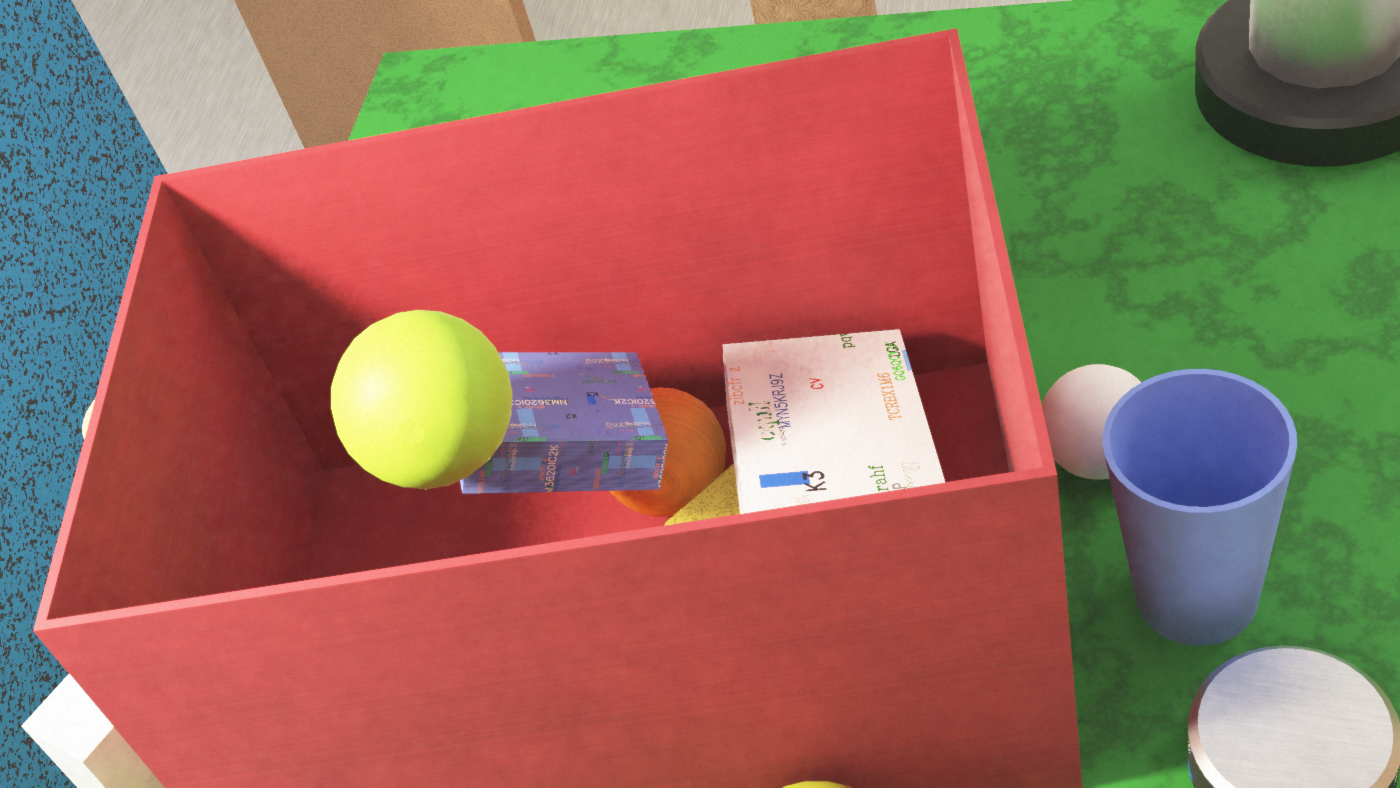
* **depth to the cup at (x=1199, y=465):** 32 in
* **nearest to cam (the box at (x=576, y=427)|point (x=1082, y=313)):** the box at (x=576, y=427)
* **foreground pick, point (x=381, y=199) vs point (x=1199, y=52):** point (x=381, y=199)
* **point (x=270, y=516) camera depth:** 35 in
* **point (x=1079, y=758) distance from lens:** 30 in
* **depth at point (x=730, y=206):** 34 in
* **depth of point (x=1139, y=684):** 32 in
* **the cup at (x=1199, y=465) distance from the box at (x=576, y=427):** 11 in
